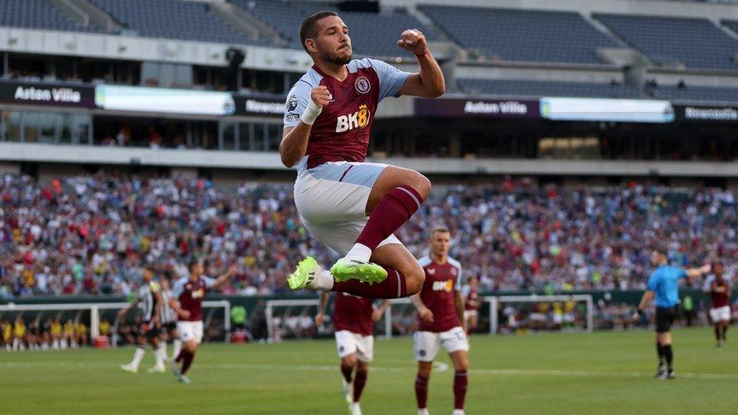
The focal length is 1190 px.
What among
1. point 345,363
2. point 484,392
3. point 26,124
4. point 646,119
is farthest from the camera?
point 646,119

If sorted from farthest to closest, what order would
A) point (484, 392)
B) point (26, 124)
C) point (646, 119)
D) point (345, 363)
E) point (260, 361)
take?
1. point (646, 119)
2. point (26, 124)
3. point (260, 361)
4. point (484, 392)
5. point (345, 363)

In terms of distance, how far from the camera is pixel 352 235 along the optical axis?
360 inches

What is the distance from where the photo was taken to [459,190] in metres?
58.5

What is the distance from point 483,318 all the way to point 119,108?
18.7 metres

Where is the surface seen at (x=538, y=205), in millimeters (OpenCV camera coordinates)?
(8336, -105, 58326)

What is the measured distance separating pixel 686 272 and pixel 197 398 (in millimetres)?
10550

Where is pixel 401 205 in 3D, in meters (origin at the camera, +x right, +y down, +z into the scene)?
(0.24, -0.02, 8.68)

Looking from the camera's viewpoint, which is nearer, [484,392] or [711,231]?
[484,392]

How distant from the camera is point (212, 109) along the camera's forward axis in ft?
182

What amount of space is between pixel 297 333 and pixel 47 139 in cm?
1661

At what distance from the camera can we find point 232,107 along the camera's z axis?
2205 inches

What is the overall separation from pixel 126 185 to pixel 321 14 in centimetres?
4210

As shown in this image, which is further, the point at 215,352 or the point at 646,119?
the point at 646,119

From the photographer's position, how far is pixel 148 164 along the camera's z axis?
55.5 m

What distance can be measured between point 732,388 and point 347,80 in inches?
538

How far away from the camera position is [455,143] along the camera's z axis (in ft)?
208

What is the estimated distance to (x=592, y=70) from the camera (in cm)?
6639

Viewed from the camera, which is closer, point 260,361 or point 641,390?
point 641,390

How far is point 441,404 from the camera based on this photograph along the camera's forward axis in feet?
62.7

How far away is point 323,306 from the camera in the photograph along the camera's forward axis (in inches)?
788

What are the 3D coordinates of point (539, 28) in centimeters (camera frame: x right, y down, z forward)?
(995, -1045, 6932)

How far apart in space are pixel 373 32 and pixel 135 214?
2094 cm
